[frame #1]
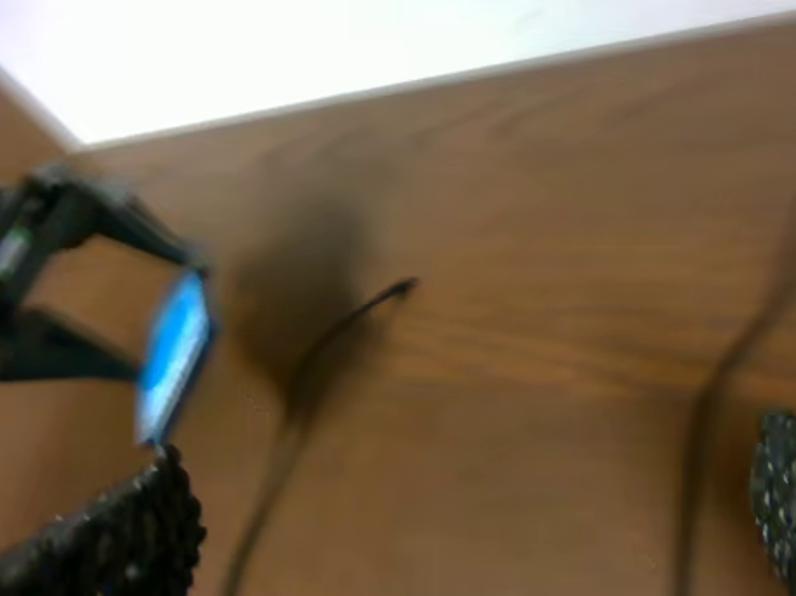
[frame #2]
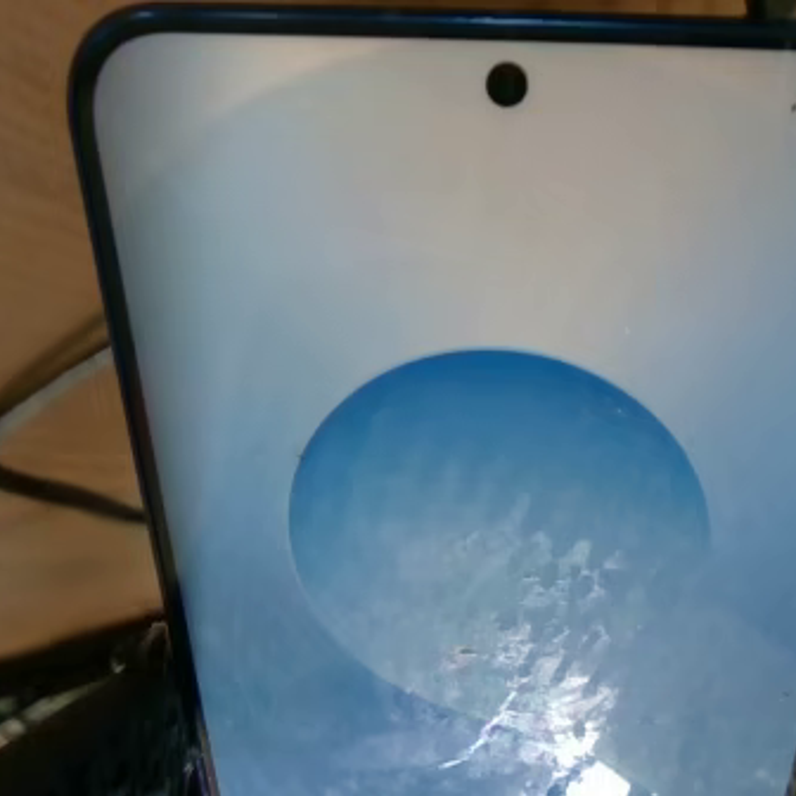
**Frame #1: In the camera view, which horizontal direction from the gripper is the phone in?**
left

